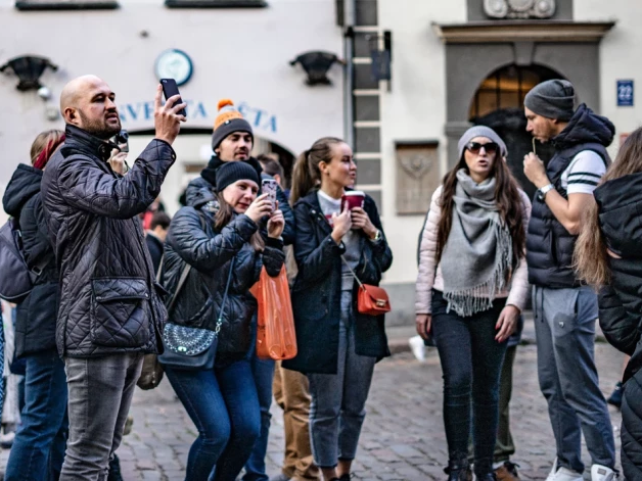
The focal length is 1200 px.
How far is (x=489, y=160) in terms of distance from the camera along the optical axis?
6698 mm

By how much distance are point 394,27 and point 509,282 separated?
1011 cm

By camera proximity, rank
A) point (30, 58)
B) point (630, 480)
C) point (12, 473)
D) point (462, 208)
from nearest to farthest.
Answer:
point (630, 480) → point (12, 473) → point (462, 208) → point (30, 58)

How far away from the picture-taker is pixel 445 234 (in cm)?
675

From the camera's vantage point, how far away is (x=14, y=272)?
5875 mm

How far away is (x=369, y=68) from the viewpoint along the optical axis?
16.4 meters

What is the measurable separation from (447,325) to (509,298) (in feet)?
1.21

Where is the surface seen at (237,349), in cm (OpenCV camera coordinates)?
(-40, 53, 583)

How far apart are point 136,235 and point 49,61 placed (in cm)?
1186

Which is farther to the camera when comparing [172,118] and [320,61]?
[320,61]

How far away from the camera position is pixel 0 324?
215 inches

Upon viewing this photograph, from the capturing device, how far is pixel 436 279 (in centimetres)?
674

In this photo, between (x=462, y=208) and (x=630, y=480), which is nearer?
(x=630, y=480)

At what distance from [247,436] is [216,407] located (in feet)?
0.74

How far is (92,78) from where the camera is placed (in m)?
4.88

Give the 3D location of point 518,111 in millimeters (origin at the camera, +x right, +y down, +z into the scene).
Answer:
(2734, -1781, 16580)

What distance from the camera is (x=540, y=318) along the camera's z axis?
652cm

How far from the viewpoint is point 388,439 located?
8.32 meters

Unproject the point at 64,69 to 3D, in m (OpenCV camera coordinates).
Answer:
(-3.46, -2.31, 16.24)

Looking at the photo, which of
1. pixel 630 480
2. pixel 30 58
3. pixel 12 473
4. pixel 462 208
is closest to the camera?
pixel 630 480

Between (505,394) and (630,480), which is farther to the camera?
(505,394)

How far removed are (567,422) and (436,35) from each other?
419 inches

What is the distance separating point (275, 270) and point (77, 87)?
66.4 inches
